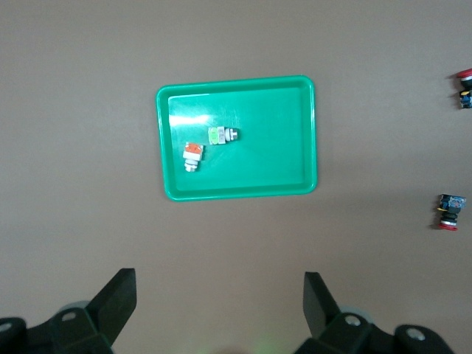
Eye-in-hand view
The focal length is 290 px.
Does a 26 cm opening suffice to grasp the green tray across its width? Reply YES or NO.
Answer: NO.
